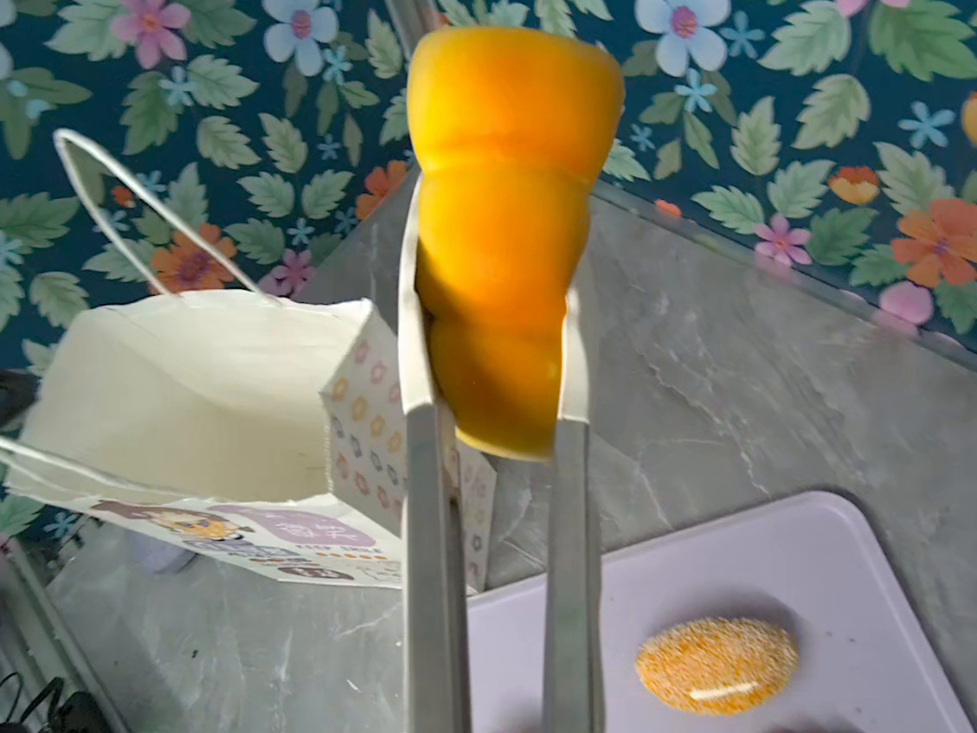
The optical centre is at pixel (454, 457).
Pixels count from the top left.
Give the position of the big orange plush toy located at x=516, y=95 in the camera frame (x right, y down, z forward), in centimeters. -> (0.3, -7.2, 12.6)
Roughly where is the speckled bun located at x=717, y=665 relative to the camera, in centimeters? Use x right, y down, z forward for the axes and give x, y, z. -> (15.0, 14.0, 40.6)
